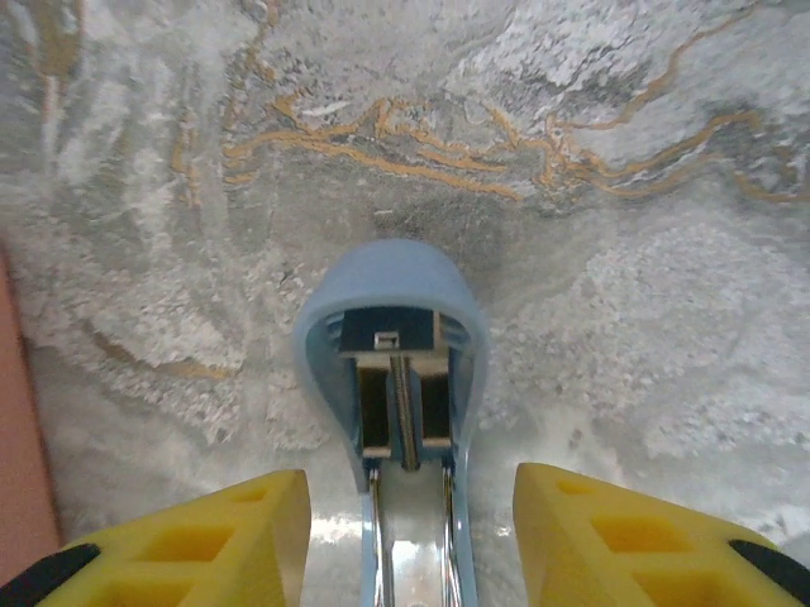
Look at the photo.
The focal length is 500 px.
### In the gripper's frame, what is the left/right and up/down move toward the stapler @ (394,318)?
left: 0.003 m / up: 0.039 m

